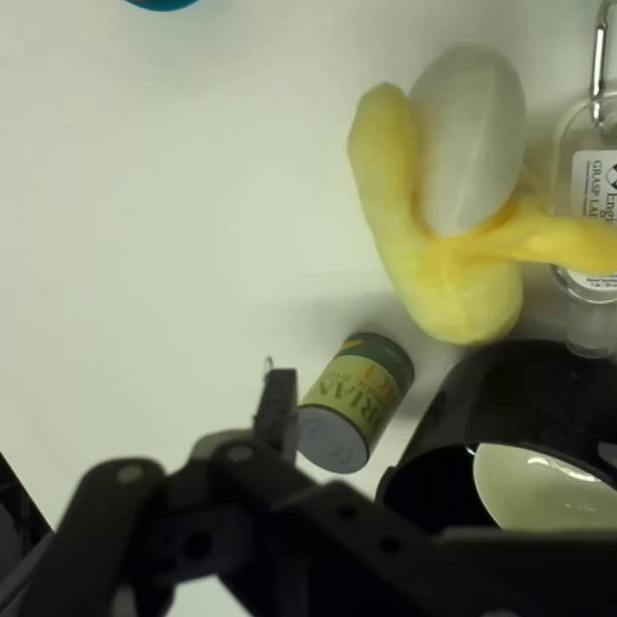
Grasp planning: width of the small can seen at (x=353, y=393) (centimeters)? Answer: 4.0 centimeters
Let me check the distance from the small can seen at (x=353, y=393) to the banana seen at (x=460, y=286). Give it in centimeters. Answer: 9.2 centimeters
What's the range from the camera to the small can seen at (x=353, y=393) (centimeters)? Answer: 29.5 centimeters
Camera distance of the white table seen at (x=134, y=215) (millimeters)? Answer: 355 millimeters
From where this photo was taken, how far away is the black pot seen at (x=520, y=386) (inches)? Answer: 9.9 inches
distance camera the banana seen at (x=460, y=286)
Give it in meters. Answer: 0.226 meters
